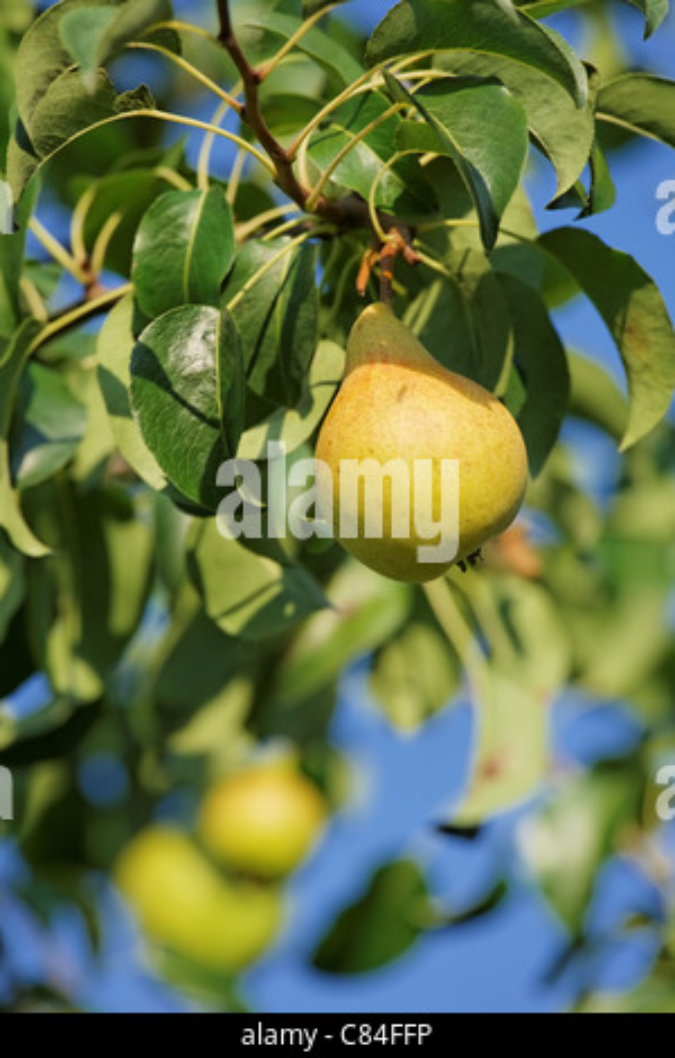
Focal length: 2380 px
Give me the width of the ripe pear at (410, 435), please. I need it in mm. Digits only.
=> 65
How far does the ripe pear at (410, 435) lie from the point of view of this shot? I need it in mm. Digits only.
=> 749
